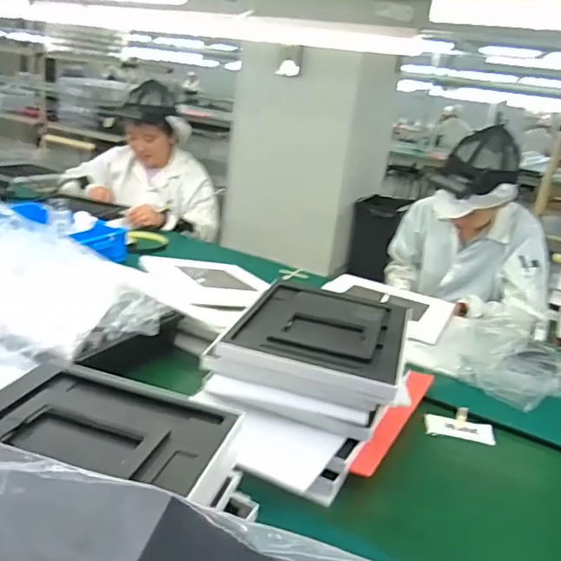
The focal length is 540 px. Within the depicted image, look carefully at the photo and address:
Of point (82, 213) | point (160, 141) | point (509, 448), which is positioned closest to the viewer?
point (509, 448)

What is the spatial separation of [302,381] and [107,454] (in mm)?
291

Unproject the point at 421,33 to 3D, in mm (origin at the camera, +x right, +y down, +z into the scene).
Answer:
(214, -374, 817)

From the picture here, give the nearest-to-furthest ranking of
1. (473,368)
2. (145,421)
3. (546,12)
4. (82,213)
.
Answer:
(546,12) → (145,421) → (473,368) → (82,213)

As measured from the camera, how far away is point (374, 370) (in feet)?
2.376

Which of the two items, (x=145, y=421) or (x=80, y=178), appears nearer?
(x=145, y=421)

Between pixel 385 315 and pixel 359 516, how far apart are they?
0.314 metres

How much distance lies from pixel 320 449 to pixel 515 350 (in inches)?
22.34

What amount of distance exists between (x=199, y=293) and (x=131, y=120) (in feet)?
2.827

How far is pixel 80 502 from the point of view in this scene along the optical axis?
223 millimetres

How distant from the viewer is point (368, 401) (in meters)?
0.710

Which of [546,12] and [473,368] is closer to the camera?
[546,12]

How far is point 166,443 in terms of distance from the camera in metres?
0.537

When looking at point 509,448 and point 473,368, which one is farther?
point 473,368

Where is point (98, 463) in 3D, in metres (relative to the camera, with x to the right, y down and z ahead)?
(-0.168, 0.169, 0.498)

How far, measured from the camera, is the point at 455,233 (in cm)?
151.1

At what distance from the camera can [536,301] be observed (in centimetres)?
140.2

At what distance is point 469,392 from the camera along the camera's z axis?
0.987m

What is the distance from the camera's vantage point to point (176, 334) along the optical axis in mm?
1049

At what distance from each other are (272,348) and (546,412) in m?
0.539

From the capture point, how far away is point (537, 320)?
1.388m

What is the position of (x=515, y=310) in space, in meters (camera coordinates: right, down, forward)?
(0.588, 0.075, 1.351)

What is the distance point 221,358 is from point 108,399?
0.612 feet
